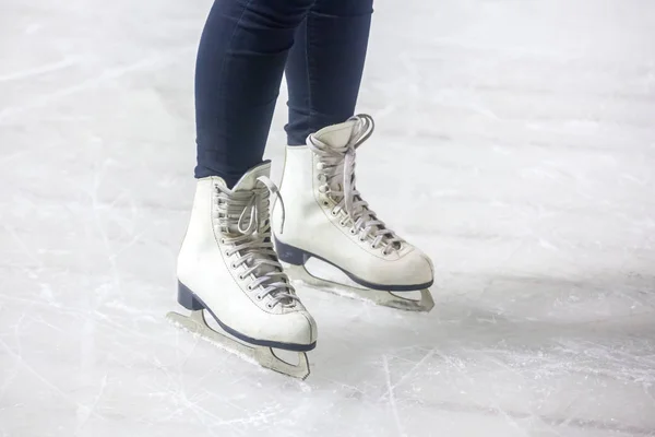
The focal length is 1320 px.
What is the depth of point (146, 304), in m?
2.227
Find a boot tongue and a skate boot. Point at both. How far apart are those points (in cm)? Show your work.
Boot tongue: at (336, 134), depth ≈ 216.9 cm
Skate boot: at (241, 275), depth ≈ 206.7 cm
Gap in the image plane ≈ 27.1 cm
Depth gap = 216.9 - 206.7 = 10.2 cm
Distance = √(gap in the image plane² + depth gap²) = √(27.1² + 10.2²) = 29.0 cm
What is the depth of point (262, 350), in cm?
207.9
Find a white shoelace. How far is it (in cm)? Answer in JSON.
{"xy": [346, 188], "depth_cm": 219.7}
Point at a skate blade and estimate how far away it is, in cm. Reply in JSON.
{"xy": [362, 292], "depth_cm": 228.0}
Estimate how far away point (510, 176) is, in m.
2.928
